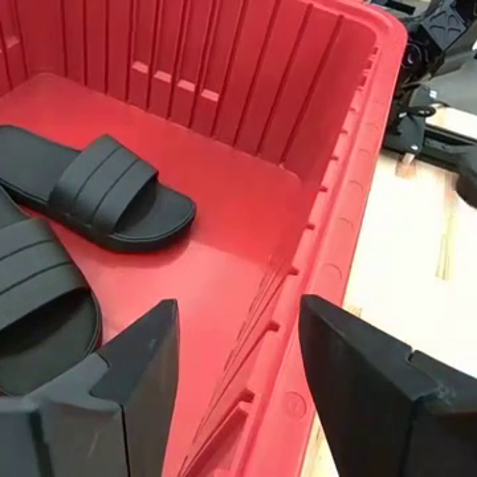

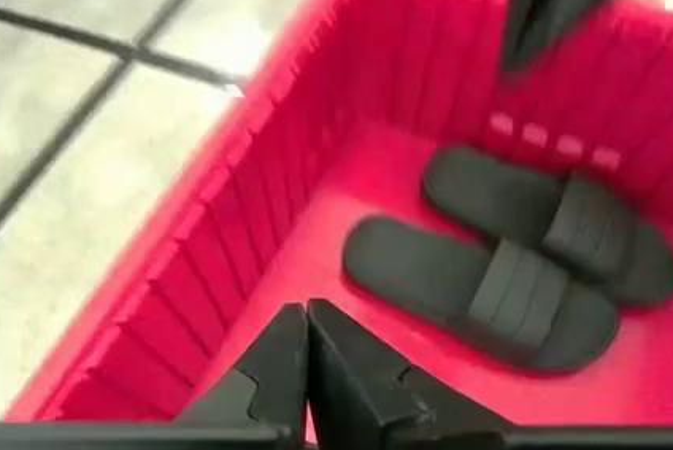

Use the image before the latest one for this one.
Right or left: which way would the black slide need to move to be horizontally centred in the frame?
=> right
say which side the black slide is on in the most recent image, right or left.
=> right
